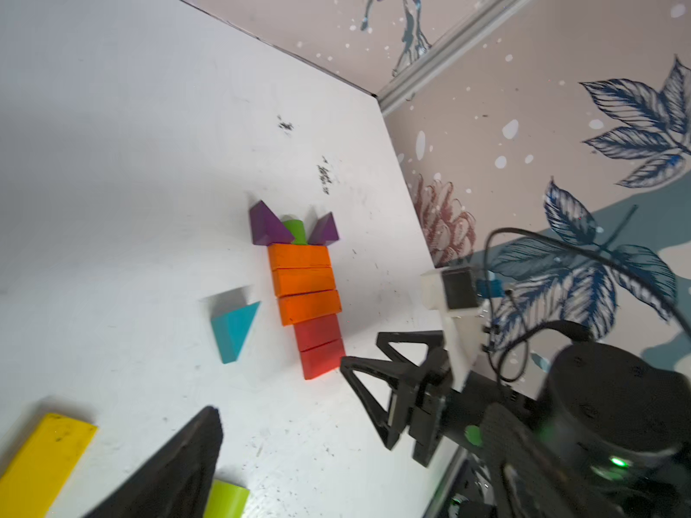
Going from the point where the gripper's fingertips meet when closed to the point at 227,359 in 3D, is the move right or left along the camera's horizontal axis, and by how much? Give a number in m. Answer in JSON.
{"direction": "left", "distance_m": 0.109}

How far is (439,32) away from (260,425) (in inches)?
29.68

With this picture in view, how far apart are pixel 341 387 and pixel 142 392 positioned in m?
0.216

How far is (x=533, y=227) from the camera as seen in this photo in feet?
1.900

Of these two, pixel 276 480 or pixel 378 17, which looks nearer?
pixel 276 480

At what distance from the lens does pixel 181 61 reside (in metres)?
0.341

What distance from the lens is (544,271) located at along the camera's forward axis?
57.8 centimetres

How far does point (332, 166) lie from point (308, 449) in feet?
1.272

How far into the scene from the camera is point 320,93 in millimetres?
538

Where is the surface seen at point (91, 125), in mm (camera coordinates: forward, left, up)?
(256, 222, 110)

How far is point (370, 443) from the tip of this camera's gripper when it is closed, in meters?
0.335

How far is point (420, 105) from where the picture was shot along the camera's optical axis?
2.348 ft

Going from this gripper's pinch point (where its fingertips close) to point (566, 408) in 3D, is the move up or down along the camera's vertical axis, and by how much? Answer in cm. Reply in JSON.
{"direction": "down", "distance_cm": 2.6}

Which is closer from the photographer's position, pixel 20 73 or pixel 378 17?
pixel 20 73

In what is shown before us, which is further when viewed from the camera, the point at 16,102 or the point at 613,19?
the point at 613,19

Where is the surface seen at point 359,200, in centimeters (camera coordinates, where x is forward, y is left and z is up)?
(52.7, -2.5, 9.9)

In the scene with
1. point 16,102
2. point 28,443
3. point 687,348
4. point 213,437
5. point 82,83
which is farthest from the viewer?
point 687,348

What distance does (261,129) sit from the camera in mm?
405

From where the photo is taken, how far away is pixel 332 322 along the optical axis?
376 mm

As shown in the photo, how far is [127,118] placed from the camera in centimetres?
28.0

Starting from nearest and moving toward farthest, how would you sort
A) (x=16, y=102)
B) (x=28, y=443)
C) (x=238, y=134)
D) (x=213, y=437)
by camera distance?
(x=213, y=437)
(x=28, y=443)
(x=16, y=102)
(x=238, y=134)

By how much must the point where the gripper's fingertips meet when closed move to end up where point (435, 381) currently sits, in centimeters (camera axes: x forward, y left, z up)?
(13.7, -7.0, -4.3)

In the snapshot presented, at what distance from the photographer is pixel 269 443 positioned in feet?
0.943

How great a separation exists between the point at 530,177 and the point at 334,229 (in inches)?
17.03

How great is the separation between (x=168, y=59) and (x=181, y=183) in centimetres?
14.7

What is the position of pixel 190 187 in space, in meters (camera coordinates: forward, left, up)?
(0.306, 0.161, 0.071)

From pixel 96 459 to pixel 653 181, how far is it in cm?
74.9
